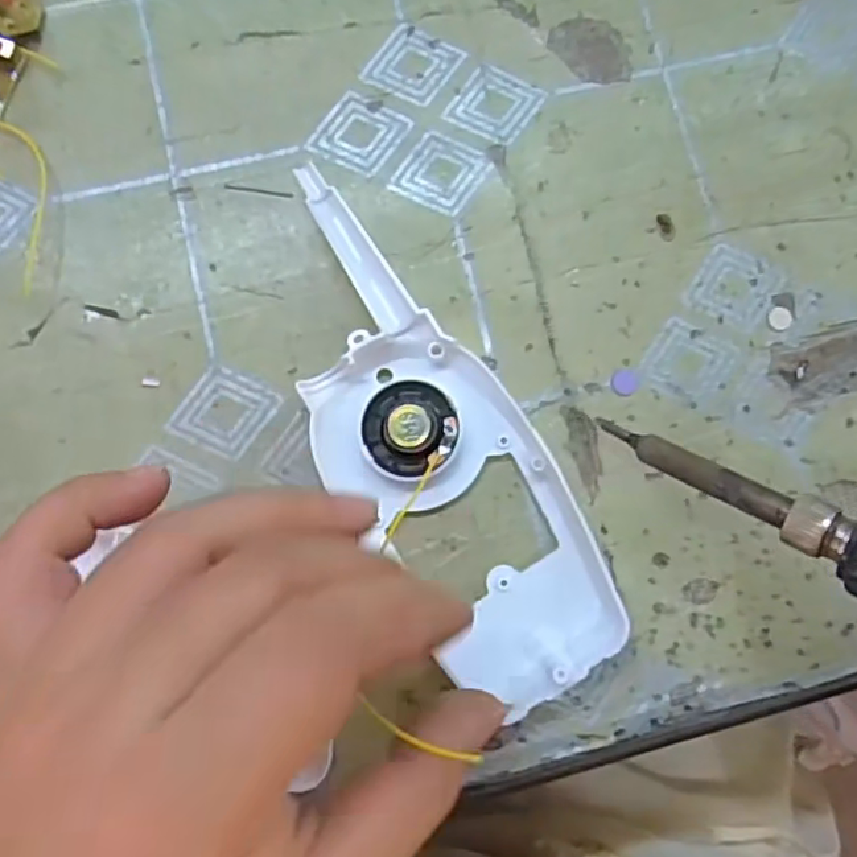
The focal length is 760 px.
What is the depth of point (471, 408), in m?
0.216
